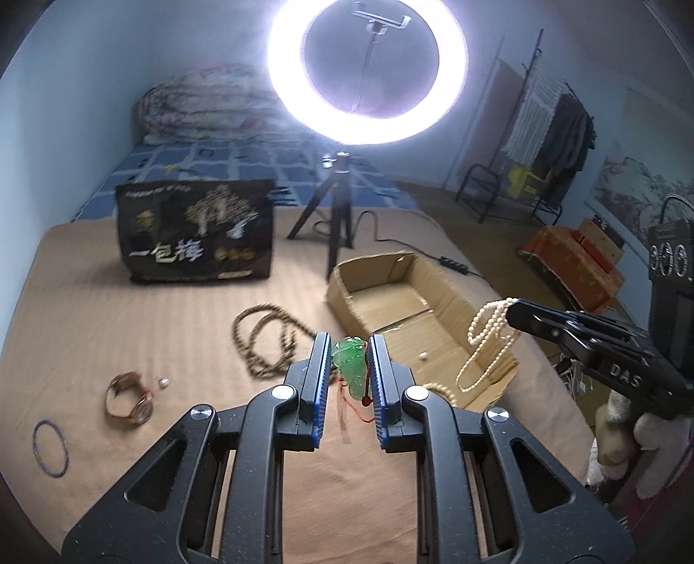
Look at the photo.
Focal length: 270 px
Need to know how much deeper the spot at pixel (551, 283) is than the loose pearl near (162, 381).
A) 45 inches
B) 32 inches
A

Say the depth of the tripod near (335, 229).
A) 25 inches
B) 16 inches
B

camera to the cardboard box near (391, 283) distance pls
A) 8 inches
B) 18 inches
B

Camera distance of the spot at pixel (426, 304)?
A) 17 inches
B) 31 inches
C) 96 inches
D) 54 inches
A

